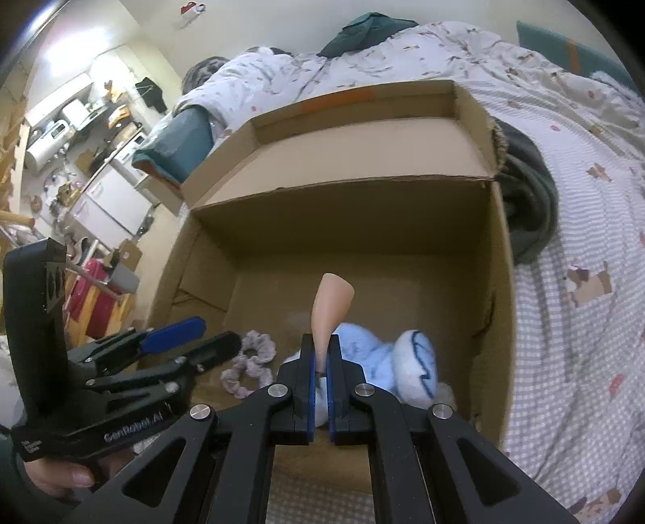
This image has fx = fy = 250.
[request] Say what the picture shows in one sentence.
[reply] The picture shows a black gripper holding a peach-handled object over an open cardboard box on a bed.
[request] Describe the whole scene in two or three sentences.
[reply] An open cardboard box sits on a bed with patterned bedding, and a scrunchie and a soft light blue and white item lie inside it. Black gripper jaws reach over the box, holding an object with a smooth, peach-coloured handle. A cluttered room with white appliances and wooden furniture is visible in the background on the left.
[request] Okay, the open cardboard box at 496,282 versus the point at 403,363: which one's closer to the camera?
[reply] Looks like the open cardboard box.
[request] Any idea how far the point at 403,363 is from the open cardboard box at 496,282? No need to be exact.
[reply] Best guess: 0.08 meters.
[request] Please tell me the depth of the point at 386,247 as seen from the camera. No need to be exact.
[reply] The point at 386,247 sits about 0.23 meters away.
[request] Give the depth of the lilac scrunchie at 252,363 relative to the camera. No need to be exact.
[reply] Close to 0.23 meters.
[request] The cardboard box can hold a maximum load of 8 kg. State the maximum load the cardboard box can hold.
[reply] 8 kg
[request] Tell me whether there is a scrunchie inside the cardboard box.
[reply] Yes, there is a scrunchie inside the box.
